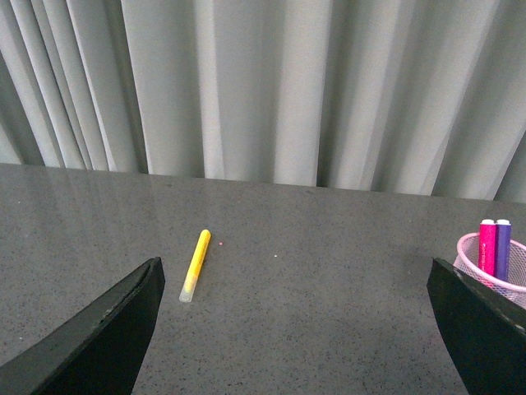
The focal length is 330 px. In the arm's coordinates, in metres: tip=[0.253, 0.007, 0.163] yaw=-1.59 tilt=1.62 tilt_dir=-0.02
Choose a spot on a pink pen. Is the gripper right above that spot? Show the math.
Pink pen: pixel (488, 228)
Spot straight below the gripper: below the image
Gap right in the image ≈ 0.257 m
Gap up in the image ≈ 0.239 m
Image right, in the arm's axes = (cos(yaw), sin(yaw)) = (cos(-1.59), sin(-1.59)) = (-0.019, -1.000)
Image up, in the arm's axes = (-sin(yaw), cos(yaw)) = (1.000, -0.019)
Move = gap right × image right + gap up × image up = 0.257 × (-0.019, -1.000) + 0.239 × (1.000, -0.019) = (0.234, -0.262) m
New position = tip + move = (0.253, 0.007) + (0.234, -0.262) = (0.487, -0.255) m
Length of the move = √(0.234² + (-0.262)²) = 0.351 m
Lined up (within 0.02 m)? 0.351 ≥ 0.02, so no
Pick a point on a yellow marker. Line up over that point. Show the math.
Yellow marker: pixel (186, 292)
Spot straight below the gripper: below the image
Gap right in the image ≈ -0.096 m
Gap up in the image ≈ 0.233 m
Image right, in the arm's axes = (cos(yaw), sin(yaw)) = (cos(-1.59), sin(-1.59)) = (-0.019, -1.000)
Image up, in the arm's axes = (-sin(yaw), cos(yaw)) = (1.000, -0.019)
Move = gap right × image right + gap up × image up = -0.096 × (-0.019, -1.000) + 0.233 × (1.000, -0.019) = (0.235, 0.092) m
New position = tip + move = (0.253, 0.007) + (0.235, 0.092) = (0.488, 0.099) m
Length of the move = √(0.235² + 0.092²) = 0.252 m
Lined up to begin with (within 0.02 m)? 0.252 ≥ 0.02, so no
